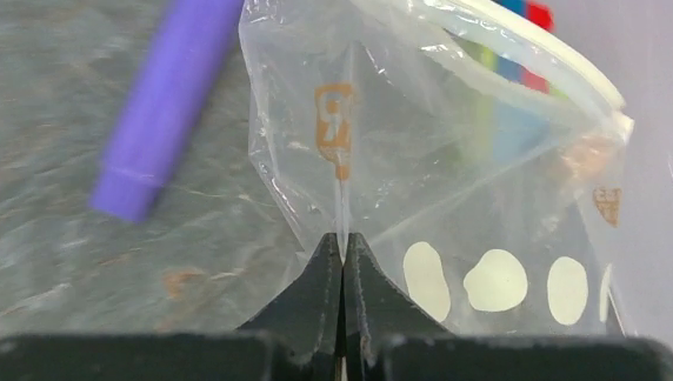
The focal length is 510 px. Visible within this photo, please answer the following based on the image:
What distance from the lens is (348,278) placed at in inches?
4.23

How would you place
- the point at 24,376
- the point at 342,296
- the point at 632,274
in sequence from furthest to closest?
the point at 632,274 > the point at 342,296 > the point at 24,376

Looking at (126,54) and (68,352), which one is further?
(126,54)

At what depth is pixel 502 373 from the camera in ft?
0.106

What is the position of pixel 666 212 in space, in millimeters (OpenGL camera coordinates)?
(215, -14, -323)

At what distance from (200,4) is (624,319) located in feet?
1.157

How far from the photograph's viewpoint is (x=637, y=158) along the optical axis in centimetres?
33.2

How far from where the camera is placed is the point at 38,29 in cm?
25.5

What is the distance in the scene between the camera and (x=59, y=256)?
9.58 inches

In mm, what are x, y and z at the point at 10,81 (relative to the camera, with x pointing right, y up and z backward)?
(-158, 53, -248)

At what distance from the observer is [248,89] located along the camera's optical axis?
28.4 centimetres

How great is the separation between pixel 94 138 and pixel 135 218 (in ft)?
0.171

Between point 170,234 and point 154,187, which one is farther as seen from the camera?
point 170,234

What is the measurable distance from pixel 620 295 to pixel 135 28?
0.365 m

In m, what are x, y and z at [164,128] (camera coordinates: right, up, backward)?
(-0.081, 0.029, -0.240)

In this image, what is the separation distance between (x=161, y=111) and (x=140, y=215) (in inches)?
1.96

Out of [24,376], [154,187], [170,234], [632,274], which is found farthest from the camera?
[632,274]

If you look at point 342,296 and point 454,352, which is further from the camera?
point 342,296

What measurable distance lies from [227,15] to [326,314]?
0.206 metres

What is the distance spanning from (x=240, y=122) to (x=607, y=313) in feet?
0.944

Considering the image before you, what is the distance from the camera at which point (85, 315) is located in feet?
0.797

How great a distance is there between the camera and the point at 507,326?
312 millimetres

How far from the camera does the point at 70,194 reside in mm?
249
